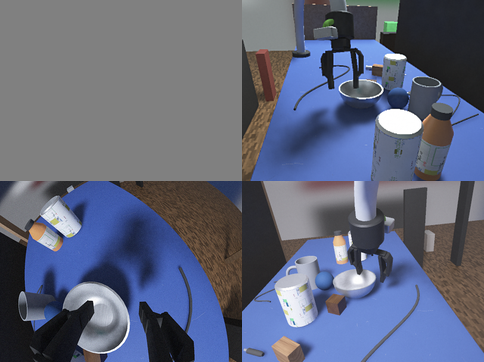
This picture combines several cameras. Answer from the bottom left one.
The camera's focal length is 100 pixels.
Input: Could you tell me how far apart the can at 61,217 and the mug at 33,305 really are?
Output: about 210mm
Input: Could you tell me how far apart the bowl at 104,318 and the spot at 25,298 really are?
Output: about 213mm
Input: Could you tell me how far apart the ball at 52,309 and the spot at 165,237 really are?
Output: about 281mm
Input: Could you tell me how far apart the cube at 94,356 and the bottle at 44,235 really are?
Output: about 301mm
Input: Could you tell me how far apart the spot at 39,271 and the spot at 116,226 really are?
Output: about 302mm
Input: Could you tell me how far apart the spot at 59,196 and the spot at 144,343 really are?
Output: about 367mm
